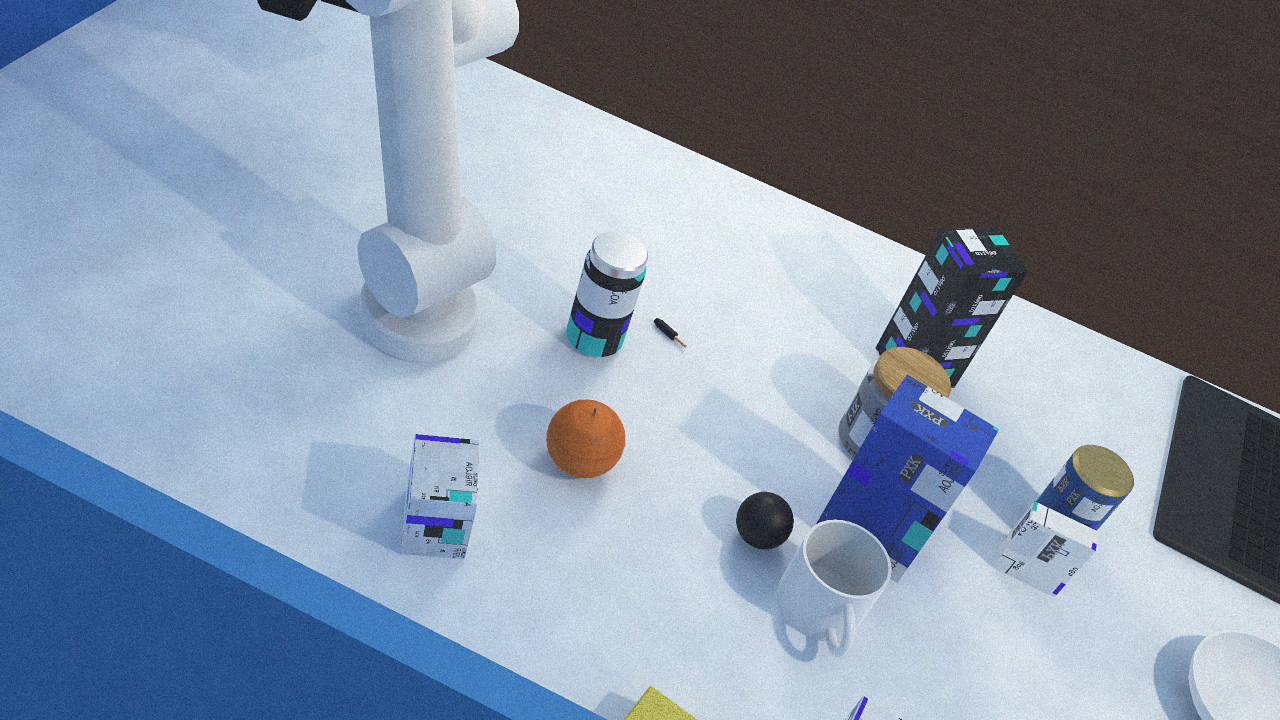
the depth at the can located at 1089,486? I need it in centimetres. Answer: 120 cm.
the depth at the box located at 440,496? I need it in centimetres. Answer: 105 cm.
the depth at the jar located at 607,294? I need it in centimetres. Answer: 126 cm.
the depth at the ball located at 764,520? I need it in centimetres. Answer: 117 cm.
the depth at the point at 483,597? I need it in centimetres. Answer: 109 cm.
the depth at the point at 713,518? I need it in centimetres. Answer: 122 cm.
